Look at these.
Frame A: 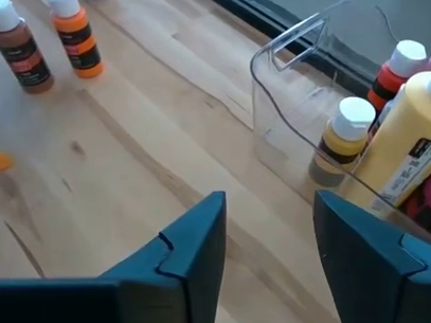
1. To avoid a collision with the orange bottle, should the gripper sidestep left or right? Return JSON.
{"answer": "right"}
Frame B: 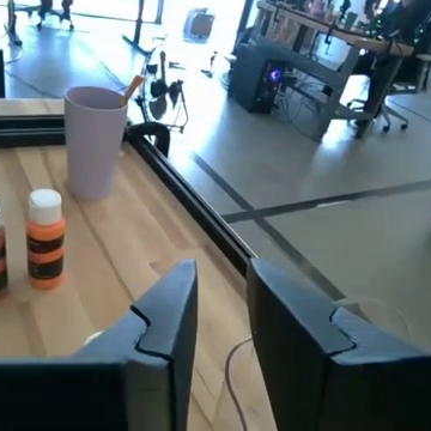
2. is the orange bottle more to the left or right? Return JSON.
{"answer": "left"}
